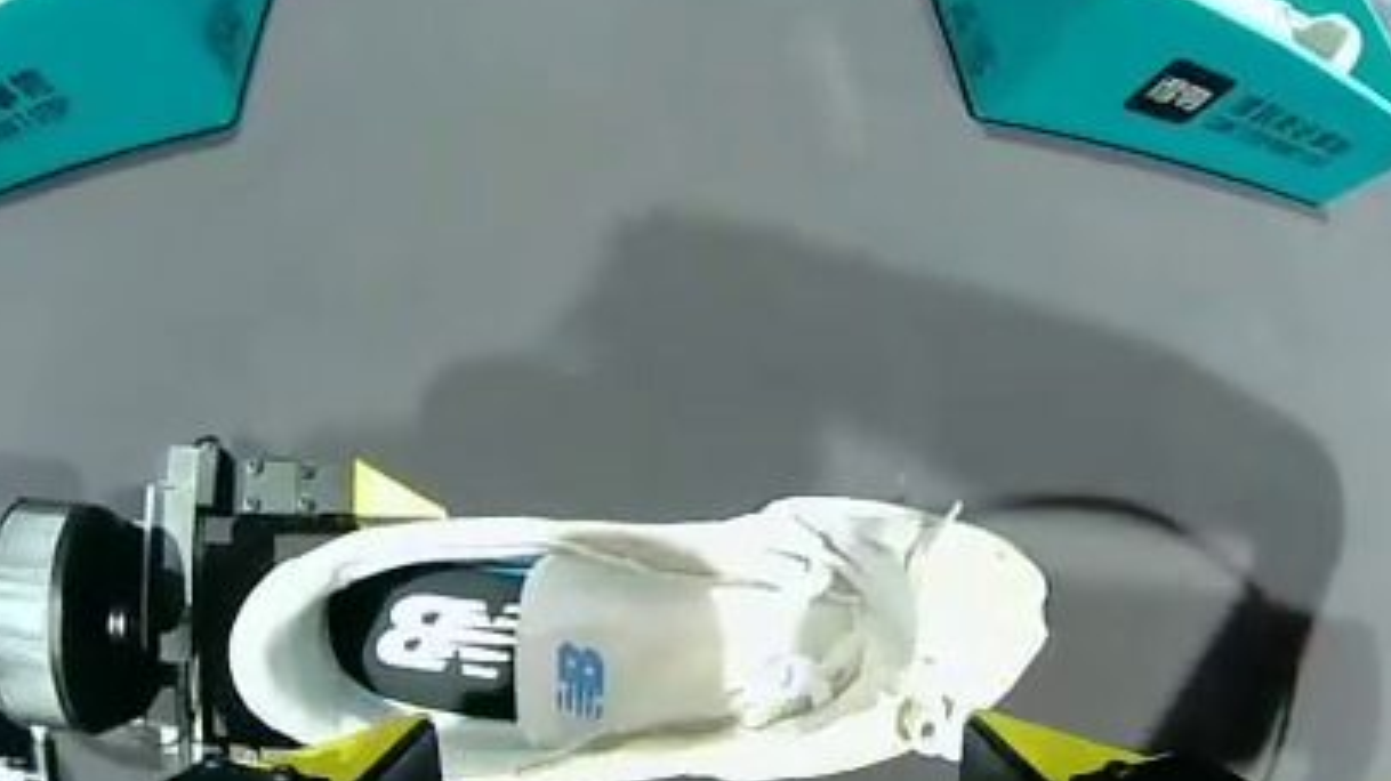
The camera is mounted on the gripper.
<question>In a mirror-image copy of the picture, is the black insole farther right than the teal shoebox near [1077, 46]?</question>
<answer>Yes</answer>
<question>Trimming a strip off just one side edge, which side, right or left, would you crop to cut out the black insole but keep the shoe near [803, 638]?</question>
<answer>Left</answer>
<question>If the picture were mirrored horizontally, on which side of the teal shoebox would the white tongue show up, right or left?</question>
<answer>Right</answer>
<question>In a coordinate system for this image where y increases upward, would the teal shoebox get a lower y value than the white tongue?</question>
<answer>No</answer>
<question>If you cropped rows off the top of the photo one at a time, which of the teal shoebox or the shoe would disappear first?</question>
<answer>The teal shoebox</answer>
